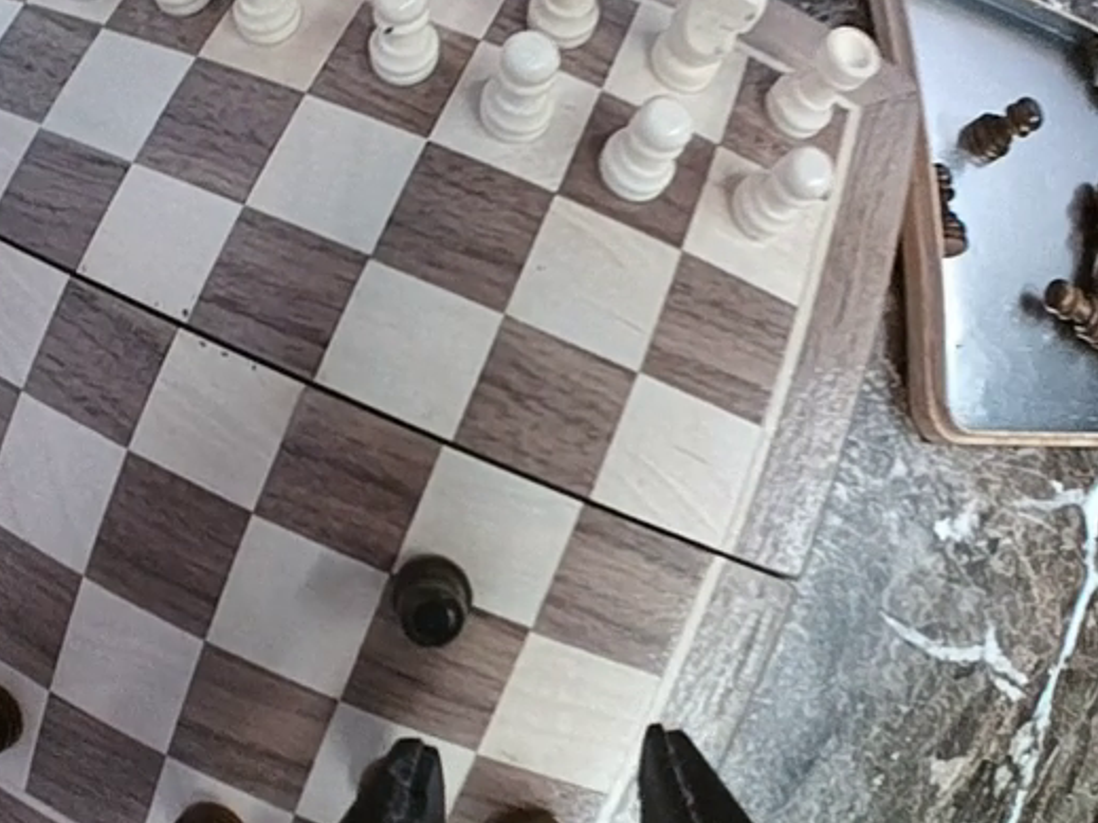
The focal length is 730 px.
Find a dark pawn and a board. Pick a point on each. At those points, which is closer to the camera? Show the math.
Dark pawn: pixel (432, 595), depth ≈ 11.6 cm
Board: pixel (235, 335), depth ≈ 14.2 cm
Depths: 11.6 < 14.2
Closer: dark pawn
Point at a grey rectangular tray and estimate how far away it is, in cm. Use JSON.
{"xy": [1001, 373], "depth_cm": 19.3}
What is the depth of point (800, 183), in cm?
13.6
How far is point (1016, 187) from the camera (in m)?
0.20
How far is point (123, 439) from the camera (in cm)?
13.7
